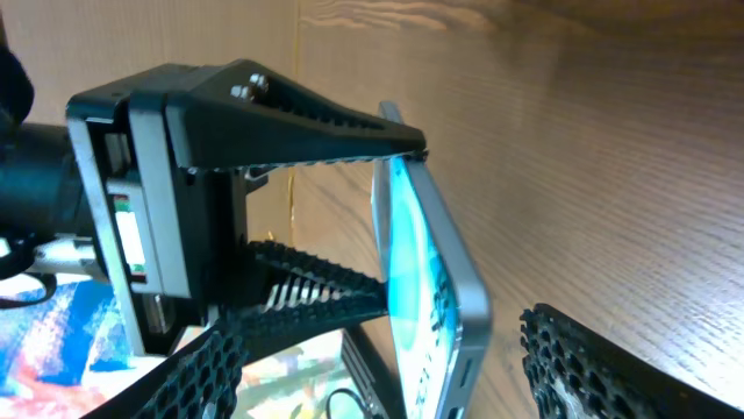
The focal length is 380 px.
In this image, the depth of the small rectangular smartphone is roughly 9cm.
To line up on the small rectangular smartphone, the camera view shows the gripper should go up.
